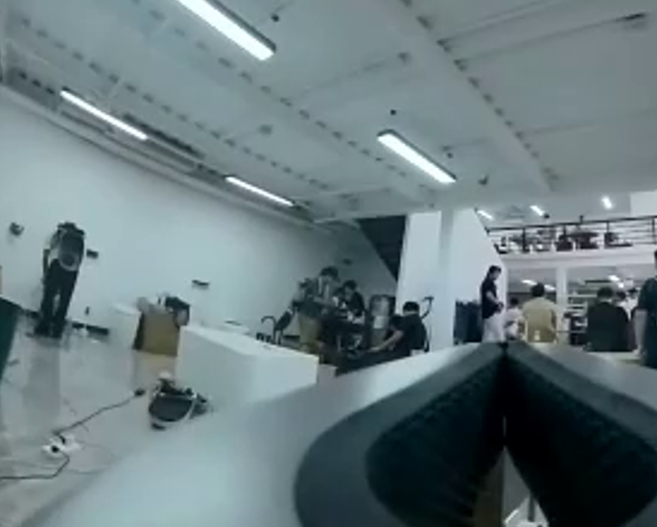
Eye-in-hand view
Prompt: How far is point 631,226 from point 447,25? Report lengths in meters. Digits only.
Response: 5.02

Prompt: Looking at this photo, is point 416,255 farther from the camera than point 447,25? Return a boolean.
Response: true

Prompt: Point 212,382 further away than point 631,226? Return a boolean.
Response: false

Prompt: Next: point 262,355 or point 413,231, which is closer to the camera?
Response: point 262,355

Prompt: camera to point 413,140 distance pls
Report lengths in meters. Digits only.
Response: 3.75

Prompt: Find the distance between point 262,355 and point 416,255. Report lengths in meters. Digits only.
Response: 2.57

